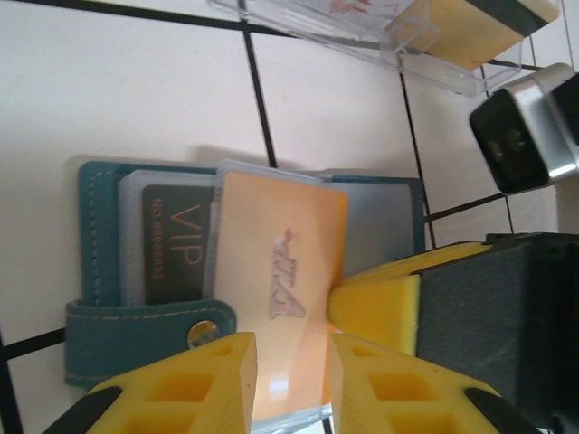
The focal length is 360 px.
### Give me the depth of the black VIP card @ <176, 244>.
around 11.2 centimetres

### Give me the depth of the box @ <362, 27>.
around 18.6 centimetres

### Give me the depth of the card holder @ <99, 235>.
around 10.5 centimetres

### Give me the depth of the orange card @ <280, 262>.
around 13.2 centimetres

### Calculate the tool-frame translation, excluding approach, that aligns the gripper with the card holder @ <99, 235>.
5.7 centimetres to the left / 2.1 centimetres up

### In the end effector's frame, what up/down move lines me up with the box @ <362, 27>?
7.9 centimetres up

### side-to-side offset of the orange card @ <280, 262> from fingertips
0.4 centimetres to the left

